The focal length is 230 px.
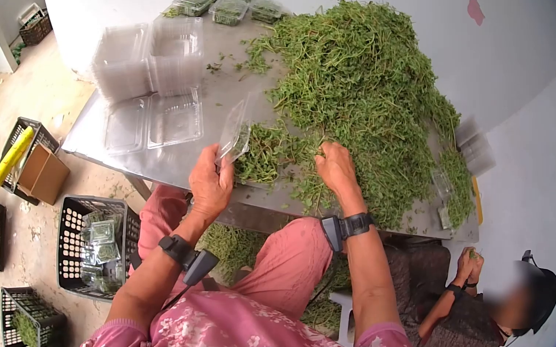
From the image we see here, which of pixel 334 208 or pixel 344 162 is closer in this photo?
pixel 344 162

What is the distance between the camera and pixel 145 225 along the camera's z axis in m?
0.503

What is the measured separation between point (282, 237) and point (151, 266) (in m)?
0.264

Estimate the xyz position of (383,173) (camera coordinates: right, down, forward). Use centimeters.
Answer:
(28.0, 0.1, 55.5)

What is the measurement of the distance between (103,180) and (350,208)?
1.288 metres

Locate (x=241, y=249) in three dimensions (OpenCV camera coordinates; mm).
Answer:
(-183, 394, 1110)

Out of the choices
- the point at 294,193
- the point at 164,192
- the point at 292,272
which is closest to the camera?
the point at 292,272

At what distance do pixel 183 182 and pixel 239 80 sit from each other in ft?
0.985

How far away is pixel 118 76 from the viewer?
1.057 ft

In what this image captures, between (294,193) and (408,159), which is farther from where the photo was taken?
(408,159)

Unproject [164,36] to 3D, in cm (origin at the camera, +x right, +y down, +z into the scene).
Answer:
(-24.7, -30.6, 38.6)

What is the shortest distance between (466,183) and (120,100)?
1201 millimetres

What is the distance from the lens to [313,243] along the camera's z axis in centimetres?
41.4

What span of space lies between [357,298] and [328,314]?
0.995 metres

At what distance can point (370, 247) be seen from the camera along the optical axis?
0.365 meters

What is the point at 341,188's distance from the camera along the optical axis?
1.320ft

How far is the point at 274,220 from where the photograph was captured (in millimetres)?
1153

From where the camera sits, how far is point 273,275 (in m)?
0.425

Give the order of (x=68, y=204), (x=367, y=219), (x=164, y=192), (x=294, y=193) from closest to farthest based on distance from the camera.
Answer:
(x=367, y=219) → (x=294, y=193) → (x=164, y=192) → (x=68, y=204)

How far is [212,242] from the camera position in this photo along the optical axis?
3.599ft

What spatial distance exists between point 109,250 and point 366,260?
1065 millimetres

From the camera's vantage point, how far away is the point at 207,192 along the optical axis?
1.172 feet
